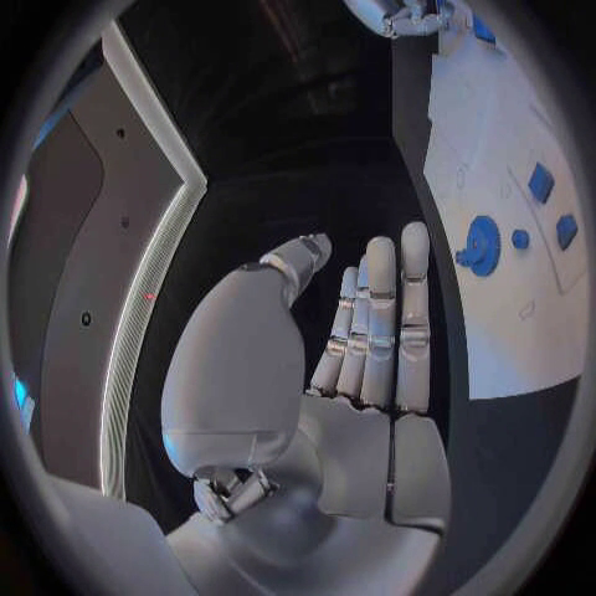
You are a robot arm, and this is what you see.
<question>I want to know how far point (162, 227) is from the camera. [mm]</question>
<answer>Close to 1245 mm.</answer>
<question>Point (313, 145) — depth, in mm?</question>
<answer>Approximately 949 mm.</answer>
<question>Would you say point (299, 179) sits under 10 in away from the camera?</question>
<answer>No</answer>
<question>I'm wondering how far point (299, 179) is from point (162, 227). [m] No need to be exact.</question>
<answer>About 1.37 m apart.</answer>
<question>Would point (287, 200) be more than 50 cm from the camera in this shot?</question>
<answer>Yes</answer>
